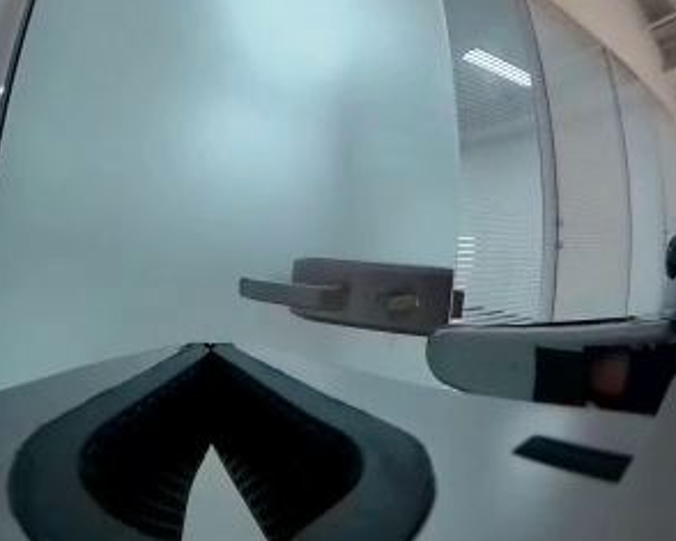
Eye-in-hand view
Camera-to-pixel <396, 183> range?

1.074 metres

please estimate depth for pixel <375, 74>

1.002 metres

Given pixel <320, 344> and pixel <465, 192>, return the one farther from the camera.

pixel <465, 192>

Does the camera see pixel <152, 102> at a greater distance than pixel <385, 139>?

no

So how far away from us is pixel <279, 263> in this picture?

0.910 metres

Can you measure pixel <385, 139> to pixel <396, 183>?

0.135 metres

